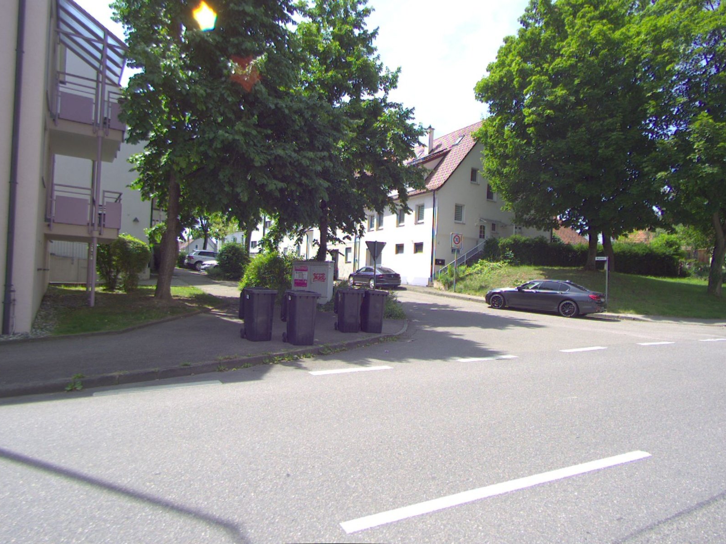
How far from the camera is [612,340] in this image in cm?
1140

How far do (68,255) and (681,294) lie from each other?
3066cm

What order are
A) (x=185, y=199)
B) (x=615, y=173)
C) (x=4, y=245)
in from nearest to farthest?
1. (x=4, y=245)
2. (x=185, y=199)
3. (x=615, y=173)

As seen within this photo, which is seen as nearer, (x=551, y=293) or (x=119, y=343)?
(x=119, y=343)

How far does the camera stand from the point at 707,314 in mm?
20260

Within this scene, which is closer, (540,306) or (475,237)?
(540,306)

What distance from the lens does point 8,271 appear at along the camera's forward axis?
8.35 m

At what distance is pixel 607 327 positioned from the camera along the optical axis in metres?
14.6

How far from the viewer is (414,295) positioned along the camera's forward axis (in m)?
23.2

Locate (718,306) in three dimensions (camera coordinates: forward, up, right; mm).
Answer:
(21679, -1544, 16492)

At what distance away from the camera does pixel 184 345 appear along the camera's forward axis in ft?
23.9

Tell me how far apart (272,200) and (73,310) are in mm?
5677

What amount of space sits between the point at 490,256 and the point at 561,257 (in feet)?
19.1

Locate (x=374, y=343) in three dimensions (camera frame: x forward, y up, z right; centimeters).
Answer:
(949, -147, 22)

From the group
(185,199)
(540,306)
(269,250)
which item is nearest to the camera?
(185,199)

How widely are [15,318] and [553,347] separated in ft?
36.4

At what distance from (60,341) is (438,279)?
76.3 feet

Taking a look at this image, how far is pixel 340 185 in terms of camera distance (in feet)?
48.2

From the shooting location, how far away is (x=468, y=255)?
31638 millimetres

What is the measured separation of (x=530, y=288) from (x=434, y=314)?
6405mm

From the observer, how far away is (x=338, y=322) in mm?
10934

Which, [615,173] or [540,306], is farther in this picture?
[615,173]

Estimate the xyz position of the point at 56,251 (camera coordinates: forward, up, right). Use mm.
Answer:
(20697, 945, -14741)
